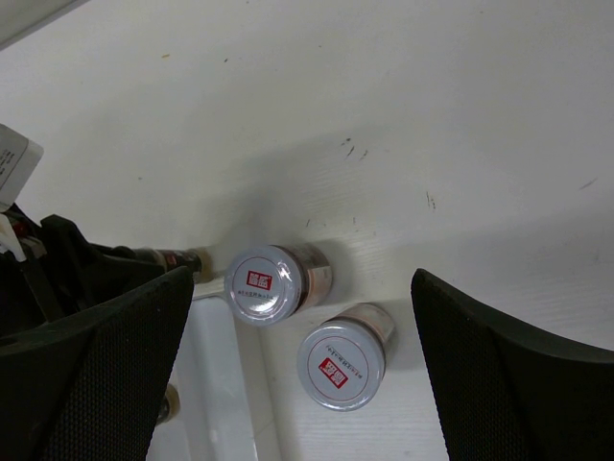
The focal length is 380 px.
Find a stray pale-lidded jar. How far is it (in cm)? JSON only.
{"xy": [271, 282], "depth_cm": 28.0}
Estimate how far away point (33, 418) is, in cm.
6.7
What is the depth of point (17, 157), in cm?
20.4
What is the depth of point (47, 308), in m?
0.223
